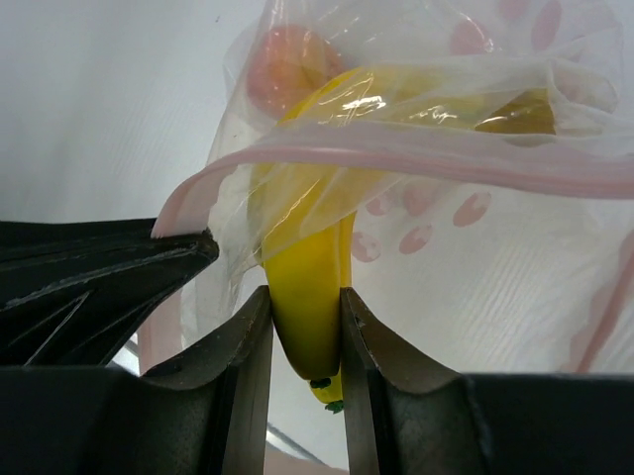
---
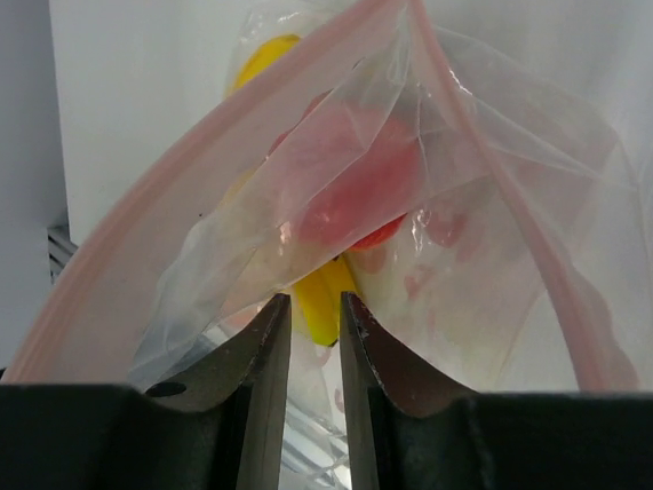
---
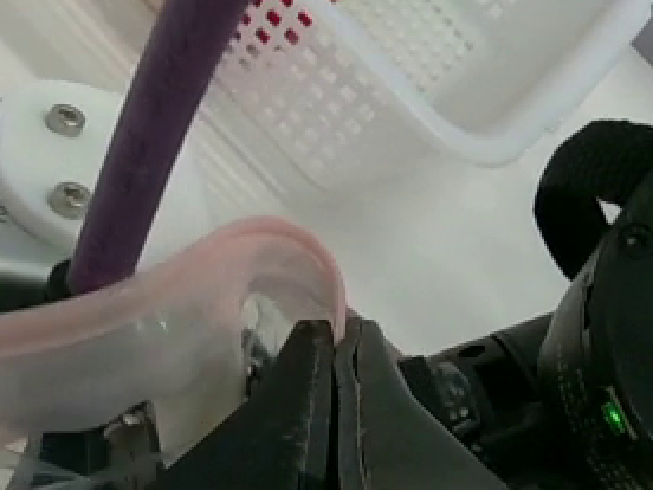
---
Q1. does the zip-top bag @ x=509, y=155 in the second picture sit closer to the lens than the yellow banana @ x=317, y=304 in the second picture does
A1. Yes

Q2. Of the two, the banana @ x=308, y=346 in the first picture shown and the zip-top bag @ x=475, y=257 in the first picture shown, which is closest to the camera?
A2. The banana

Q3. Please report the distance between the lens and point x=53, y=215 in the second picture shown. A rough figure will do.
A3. ~655 millimeters

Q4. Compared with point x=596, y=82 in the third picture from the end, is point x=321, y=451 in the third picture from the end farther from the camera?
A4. Yes

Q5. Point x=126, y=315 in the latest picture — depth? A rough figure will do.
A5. ~115 millimeters

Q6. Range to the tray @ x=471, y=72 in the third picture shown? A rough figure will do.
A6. ~529 millimeters

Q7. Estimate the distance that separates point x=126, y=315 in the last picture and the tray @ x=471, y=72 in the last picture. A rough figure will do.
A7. ~442 millimeters

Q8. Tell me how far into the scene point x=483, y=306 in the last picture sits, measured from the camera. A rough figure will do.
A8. ~462 millimeters

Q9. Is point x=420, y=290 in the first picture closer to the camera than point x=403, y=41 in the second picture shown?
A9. No

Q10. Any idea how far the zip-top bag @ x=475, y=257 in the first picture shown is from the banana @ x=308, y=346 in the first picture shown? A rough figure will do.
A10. ~187 millimeters

